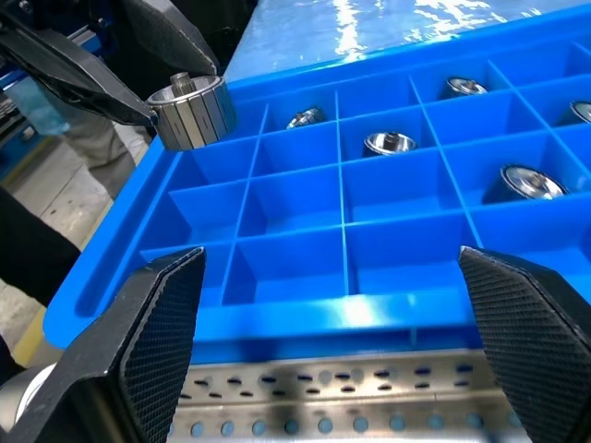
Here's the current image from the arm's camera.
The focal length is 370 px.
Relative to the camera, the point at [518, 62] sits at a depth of 0.25 meters.
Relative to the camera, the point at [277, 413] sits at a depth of 0.17 meters.
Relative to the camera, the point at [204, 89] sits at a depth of 0.14 meters.
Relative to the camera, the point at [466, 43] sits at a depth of 0.24 meters.
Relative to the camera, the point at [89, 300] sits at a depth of 0.16 meters.
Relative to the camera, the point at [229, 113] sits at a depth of 0.15 meters.
